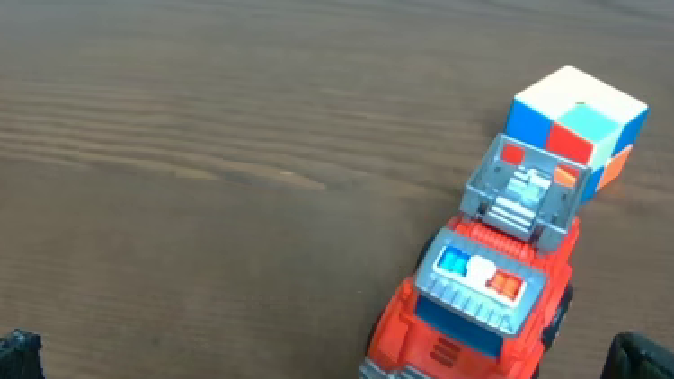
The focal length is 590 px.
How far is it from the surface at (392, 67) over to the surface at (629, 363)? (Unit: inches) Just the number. 13.5
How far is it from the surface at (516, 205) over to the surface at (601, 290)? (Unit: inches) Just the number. 4.1
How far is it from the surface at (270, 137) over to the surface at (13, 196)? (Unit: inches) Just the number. 5.9
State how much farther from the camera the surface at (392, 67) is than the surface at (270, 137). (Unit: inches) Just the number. 2.2
